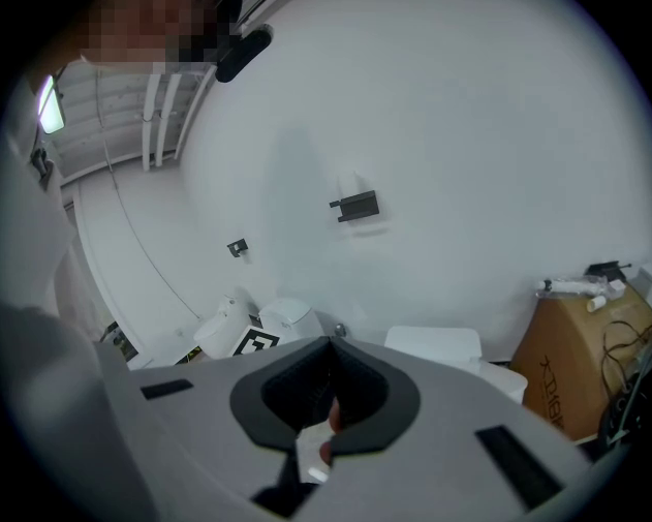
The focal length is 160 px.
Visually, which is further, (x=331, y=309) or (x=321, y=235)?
(x=331, y=309)

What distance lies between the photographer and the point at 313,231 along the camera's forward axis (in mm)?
821

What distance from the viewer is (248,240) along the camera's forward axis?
47.41 inches

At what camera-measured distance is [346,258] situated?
786 millimetres

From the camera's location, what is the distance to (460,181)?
1.304ft

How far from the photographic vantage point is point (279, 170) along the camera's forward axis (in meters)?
0.761

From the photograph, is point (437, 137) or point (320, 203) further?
point (320, 203)

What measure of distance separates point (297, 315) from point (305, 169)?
0.753 m

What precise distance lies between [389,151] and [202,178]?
1.736m

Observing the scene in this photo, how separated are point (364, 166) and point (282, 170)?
444mm

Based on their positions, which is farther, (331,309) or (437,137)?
(331,309)

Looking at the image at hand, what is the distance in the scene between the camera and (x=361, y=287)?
32.14 inches

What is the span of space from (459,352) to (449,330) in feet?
0.377

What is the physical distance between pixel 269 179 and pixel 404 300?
98.9 centimetres

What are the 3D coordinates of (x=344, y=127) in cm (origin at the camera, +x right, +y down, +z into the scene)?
(7.0, -53.3, 51.1)

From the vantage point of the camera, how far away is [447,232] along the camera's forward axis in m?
0.491

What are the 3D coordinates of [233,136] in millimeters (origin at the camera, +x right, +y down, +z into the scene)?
(-646, -853, 823)

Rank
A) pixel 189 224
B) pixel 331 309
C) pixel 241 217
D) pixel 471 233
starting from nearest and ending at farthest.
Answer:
pixel 471 233 → pixel 331 309 → pixel 241 217 → pixel 189 224

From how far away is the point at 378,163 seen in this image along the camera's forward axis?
20.46 inches

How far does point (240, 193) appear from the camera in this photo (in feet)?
3.334

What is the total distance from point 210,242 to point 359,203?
1948 mm

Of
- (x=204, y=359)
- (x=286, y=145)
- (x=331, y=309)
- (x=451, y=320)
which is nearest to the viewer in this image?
(x=451, y=320)

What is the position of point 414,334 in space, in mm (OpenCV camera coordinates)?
(386, 321, 588)
